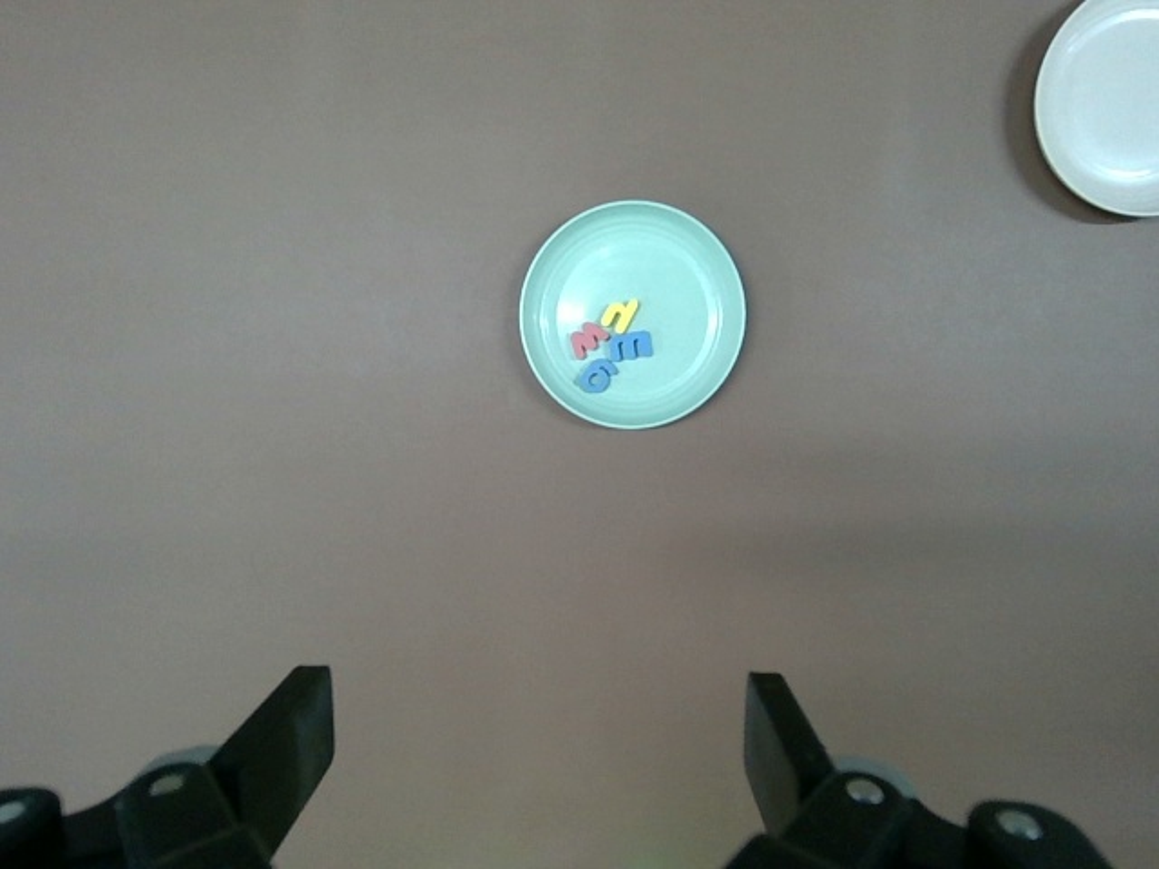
the plate at (634, 294) width, estimated: 200 mm
